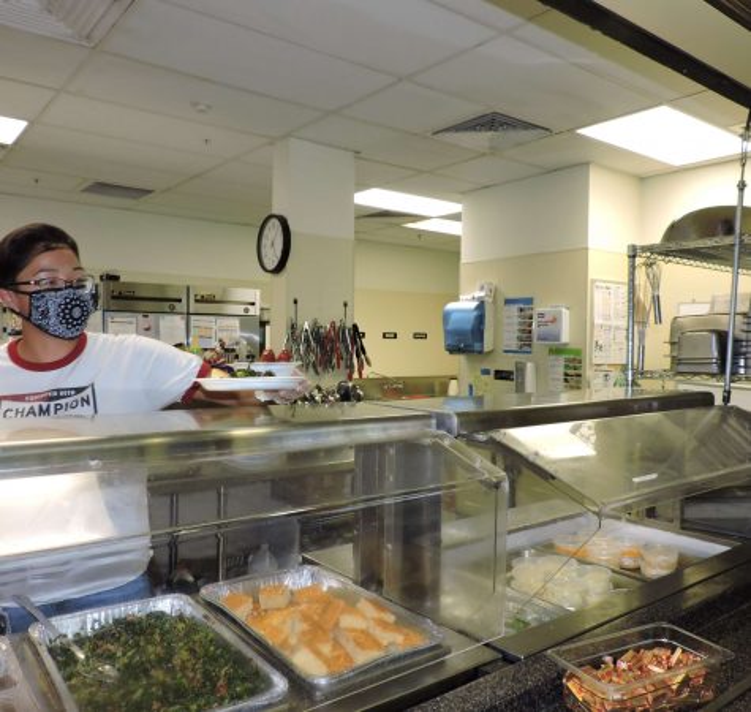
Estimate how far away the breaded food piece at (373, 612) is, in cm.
124.0
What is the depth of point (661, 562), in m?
1.80
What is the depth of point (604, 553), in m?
1.91
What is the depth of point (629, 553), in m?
1.88
